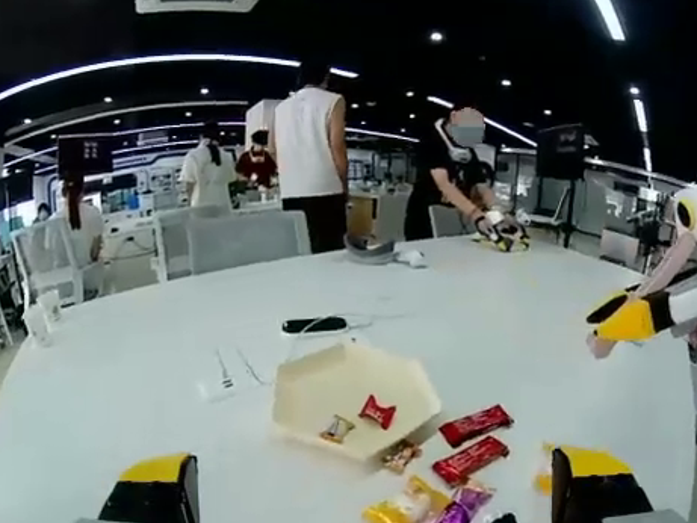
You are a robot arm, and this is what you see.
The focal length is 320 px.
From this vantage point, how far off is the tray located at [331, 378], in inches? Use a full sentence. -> Relative to the camera, the tray located at [331, 378] sits at a depth of 17.0in.
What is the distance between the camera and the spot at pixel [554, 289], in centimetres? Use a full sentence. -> The spot at pixel [554, 289] has a depth from the camera of 85.3cm.
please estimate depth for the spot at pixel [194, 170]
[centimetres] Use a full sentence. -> The spot at pixel [194, 170] has a depth from the camera of 217.5cm.
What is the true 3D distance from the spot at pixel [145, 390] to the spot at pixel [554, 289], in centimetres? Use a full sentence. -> A string stretched from the spot at pixel [145, 390] to the spot at pixel [554, 289] would measure 106.9cm.
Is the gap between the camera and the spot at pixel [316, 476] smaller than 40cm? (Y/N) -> Y
